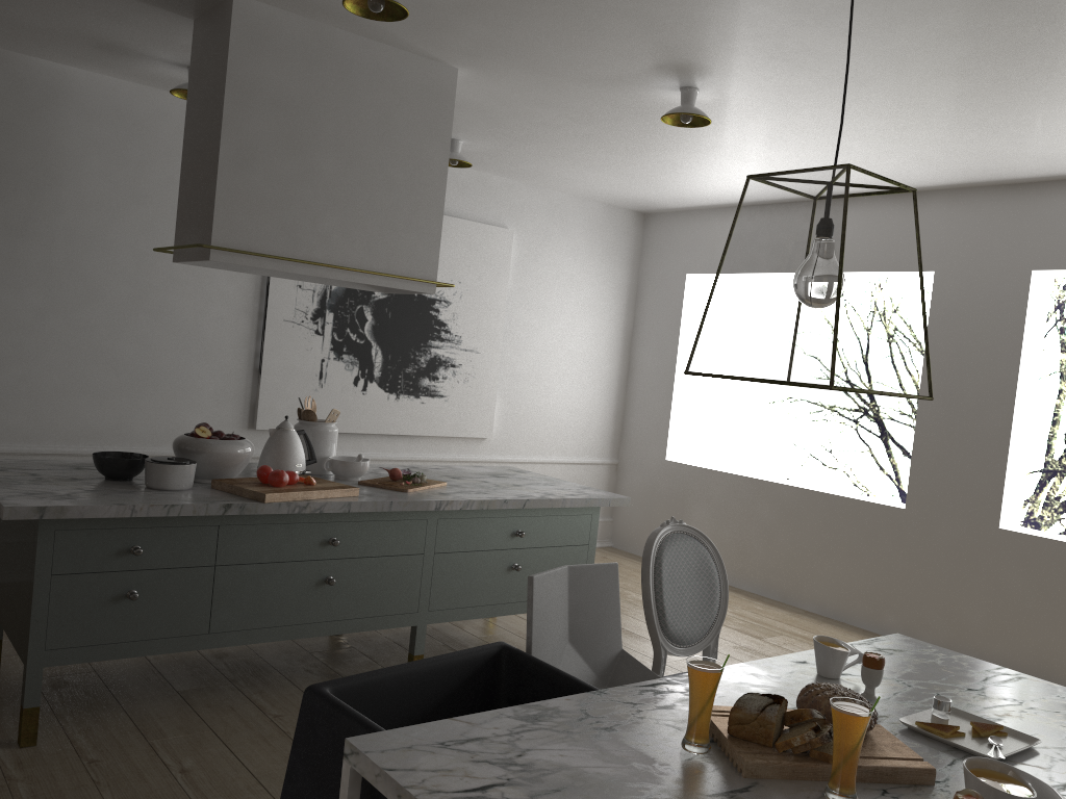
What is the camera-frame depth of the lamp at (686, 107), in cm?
359.7
